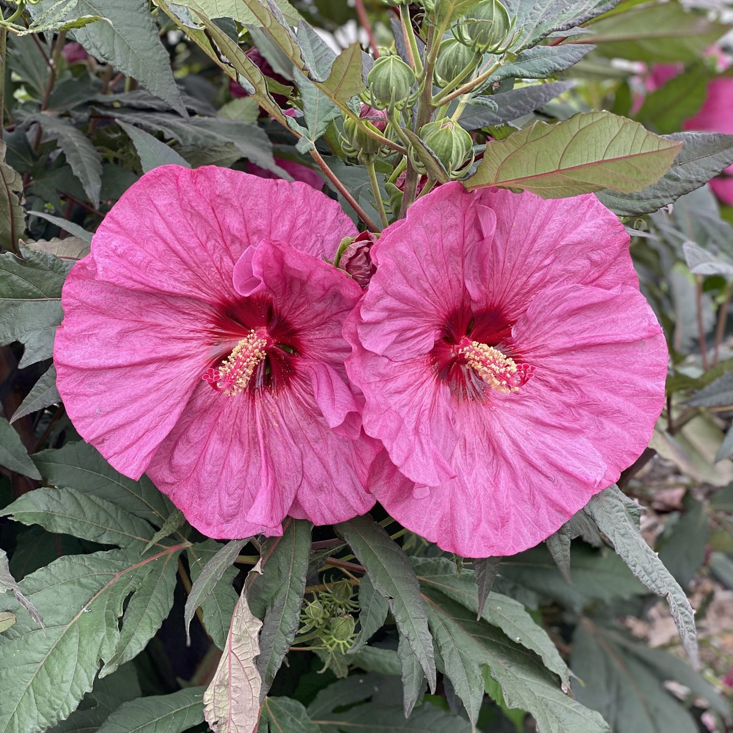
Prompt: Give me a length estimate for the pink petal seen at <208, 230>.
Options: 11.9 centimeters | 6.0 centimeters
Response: 11.9 centimeters

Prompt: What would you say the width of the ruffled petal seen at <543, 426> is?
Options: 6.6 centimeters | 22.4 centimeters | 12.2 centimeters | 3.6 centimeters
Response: 12.2 centimeters

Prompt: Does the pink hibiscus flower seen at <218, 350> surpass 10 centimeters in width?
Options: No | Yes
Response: Yes

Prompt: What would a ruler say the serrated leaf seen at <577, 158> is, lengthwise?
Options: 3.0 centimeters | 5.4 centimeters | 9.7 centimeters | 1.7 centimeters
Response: 9.7 centimeters

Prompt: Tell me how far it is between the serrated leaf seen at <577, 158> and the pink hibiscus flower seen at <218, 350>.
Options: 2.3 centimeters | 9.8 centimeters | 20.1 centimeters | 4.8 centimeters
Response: 20.1 centimeters

